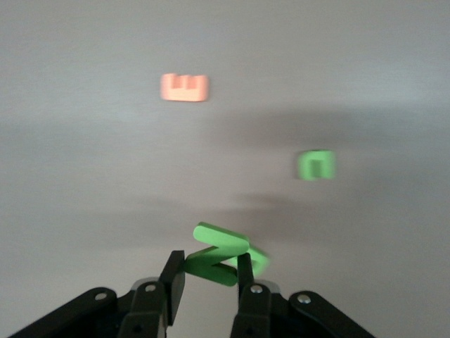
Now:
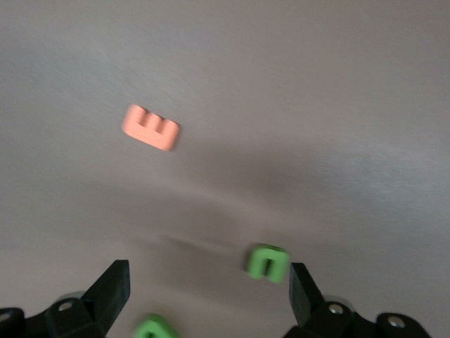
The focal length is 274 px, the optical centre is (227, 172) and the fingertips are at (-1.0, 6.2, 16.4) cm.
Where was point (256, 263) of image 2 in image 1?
[306, 167]
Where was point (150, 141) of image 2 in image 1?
[188, 98]
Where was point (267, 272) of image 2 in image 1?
[318, 173]
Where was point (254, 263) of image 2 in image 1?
[303, 169]
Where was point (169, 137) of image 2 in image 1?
[201, 89]
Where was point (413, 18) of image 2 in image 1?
out of view
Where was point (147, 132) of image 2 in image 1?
[182, 92]
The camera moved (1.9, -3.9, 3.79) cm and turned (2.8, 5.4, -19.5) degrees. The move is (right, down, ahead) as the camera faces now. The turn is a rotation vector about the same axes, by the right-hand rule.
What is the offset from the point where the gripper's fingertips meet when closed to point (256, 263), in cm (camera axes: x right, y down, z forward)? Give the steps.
Match in image 1: (306, 167)
Lens distortion: small
With the camera's turn undone = (306, 167) rotated by (-2.8, -5.4, 19.5) degrees = (274, 202)
Parallax in y = 202 - 263 = -61 px
Pixels from centre = 202 - 172 = 30 px
Depth = (focal length * move down - pixels from centre * move ahead) / parallax = (274 * (-3.9) - 30 * 3.79) / (-61) = (-1068.6 - 113.7) / (-61) = -1182.3 / (-61) = 19.4 cm
Right of the camera = (x - centre x) * depth / focal length = (256 - 227) * 19.4 / 274 = 2.1 cm
Down from the camera = (y - centre y) * depth / focal length = (263 - 172) * 19.4 / 274 = 6.4 cm
Offset = (right, down, depth) - fingertips = (2.1, 6.4, 19.4) - (-1.0, 6.2, 16.4) = (3.1, 0.2, 3.0) cm
Is that point where the fingertips would close? no
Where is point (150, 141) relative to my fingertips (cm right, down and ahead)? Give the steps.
Match in image 1: (188, 98)
Lens distortion: small
With the camera's turn undone = (188, 98) rotated by (-2.8, -5.4, 19.5) degrees = (187, 98)
Parallax in y = 98 - 141 = -43 px
Pixels from centre = 98 - 172 = -74 px
Depth = (focal length * move down - pixels from centre * move ahead) / parallax = (274 * (-3.9) - (-74) * 3.79) / (-43) = (-1068.6 - (-280.46)) / (-43) = -788.14 / (-43) = 18.3 cm
Right of the camera = (x - centre x) * depth / focal length = (150 - 227) * 18.3 / 274 = -5.1 cm
Down from the camera = (y - centre y) * depth / focal length = (141 - 172) * 18.3 / 274 = -2.1 cm
Offset = (right, down, depth) - fingertips = (-5.1, -2.1, 18.3) - (-1.0, 6.2, 16.4) = (-4.1, -8.3, 1.9) cm
Is that point where the fingertips would close? no
